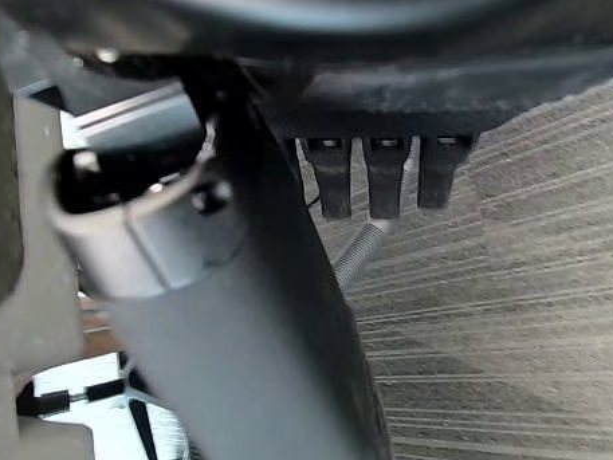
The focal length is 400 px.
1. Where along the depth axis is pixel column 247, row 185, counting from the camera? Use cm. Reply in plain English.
Its depth is about 5.6 cm.
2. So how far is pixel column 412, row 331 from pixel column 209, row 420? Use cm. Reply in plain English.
Roughly 74.4 cm in a straight line.
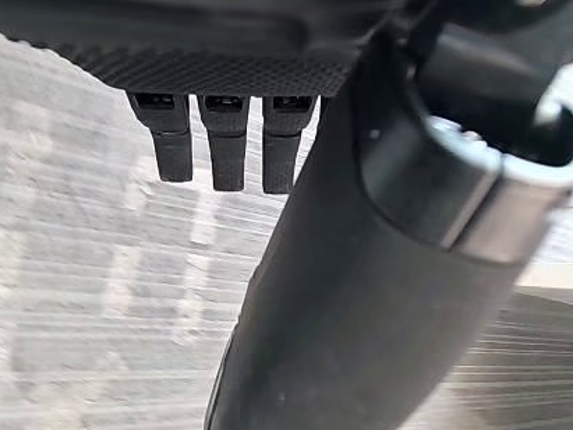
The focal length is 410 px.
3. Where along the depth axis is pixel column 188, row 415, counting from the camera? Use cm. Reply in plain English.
Its depth is about 70.0 cm.
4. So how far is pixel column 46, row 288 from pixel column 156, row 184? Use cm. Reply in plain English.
Roughly 22.7 cm in a straight line.
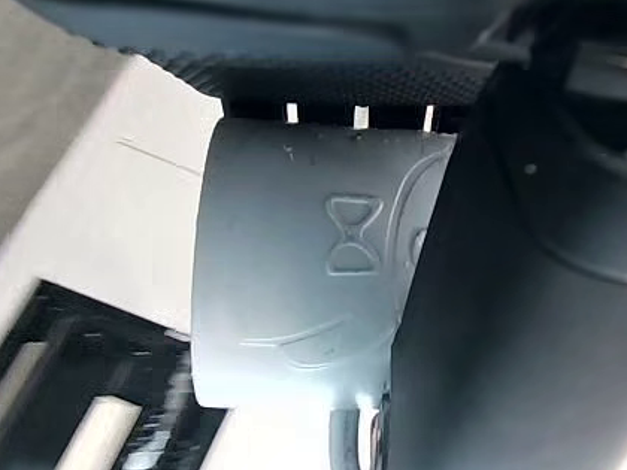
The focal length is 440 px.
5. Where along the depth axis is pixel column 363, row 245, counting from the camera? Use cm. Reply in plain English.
Its depth is about 8.0 cm.
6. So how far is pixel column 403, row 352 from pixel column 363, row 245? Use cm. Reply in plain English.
Roughly 2.1 cm in a straight line.
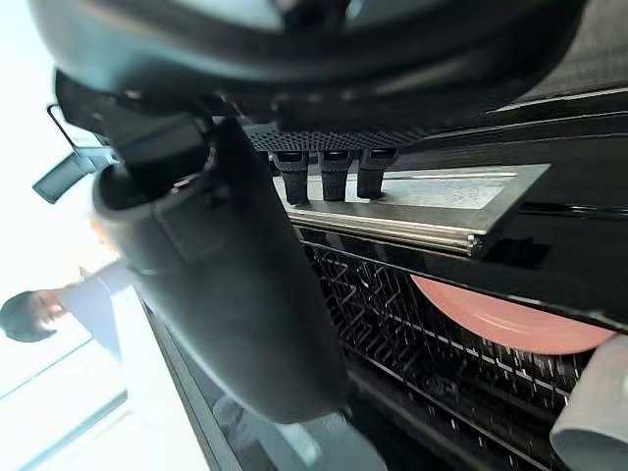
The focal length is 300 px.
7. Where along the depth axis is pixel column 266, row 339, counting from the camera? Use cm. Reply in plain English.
Its depth is about 6.4 cm.
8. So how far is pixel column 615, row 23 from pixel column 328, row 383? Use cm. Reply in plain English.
Roughly 21.2 cm in a straight line.
